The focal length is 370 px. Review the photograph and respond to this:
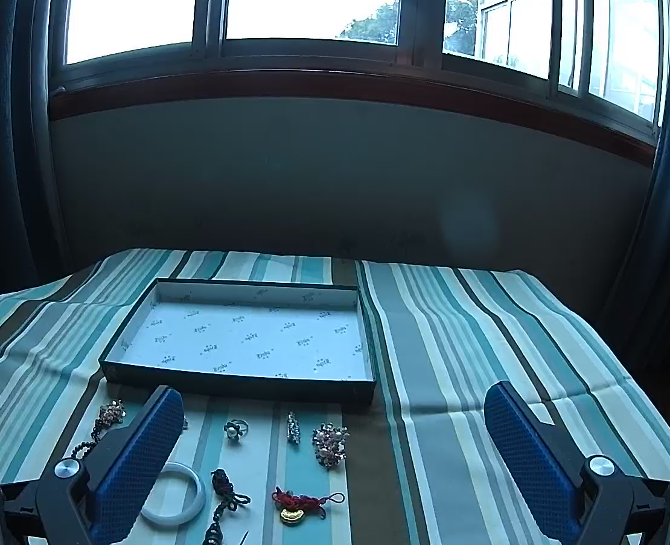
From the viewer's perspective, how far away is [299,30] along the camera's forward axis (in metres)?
0.893

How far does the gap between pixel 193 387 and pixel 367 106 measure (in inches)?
29.84

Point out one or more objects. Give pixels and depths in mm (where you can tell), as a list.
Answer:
- table (480,365): 468 mm
- brooch (329,443): 336 mm
- black pendant (213,542): 229 mm
- red-and-gold charm (302,507): 277 mm
- bangle (175,498)

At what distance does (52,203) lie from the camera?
84.4 centimetres

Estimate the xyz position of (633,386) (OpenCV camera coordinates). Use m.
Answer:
(0.466, 0.172, 0.415)

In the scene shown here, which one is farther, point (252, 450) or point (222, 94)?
point (222, 94)

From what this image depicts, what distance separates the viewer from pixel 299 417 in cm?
37.8

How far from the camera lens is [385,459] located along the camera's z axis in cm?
33.3

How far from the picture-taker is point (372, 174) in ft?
3.078

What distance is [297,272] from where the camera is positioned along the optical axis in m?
0.694

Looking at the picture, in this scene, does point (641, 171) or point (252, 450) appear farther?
point (641, 171)

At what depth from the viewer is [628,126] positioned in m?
0.943

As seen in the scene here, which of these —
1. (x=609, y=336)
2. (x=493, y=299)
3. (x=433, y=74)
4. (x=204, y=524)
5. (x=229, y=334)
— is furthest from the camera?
(x=609, y=336)

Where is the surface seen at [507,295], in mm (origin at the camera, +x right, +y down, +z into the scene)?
(348, 44, 689)

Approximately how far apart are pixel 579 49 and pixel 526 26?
0.209 metres

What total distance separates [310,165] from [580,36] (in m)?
1.033

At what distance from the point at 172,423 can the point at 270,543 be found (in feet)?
0.759

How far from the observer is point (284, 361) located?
1.506 ft
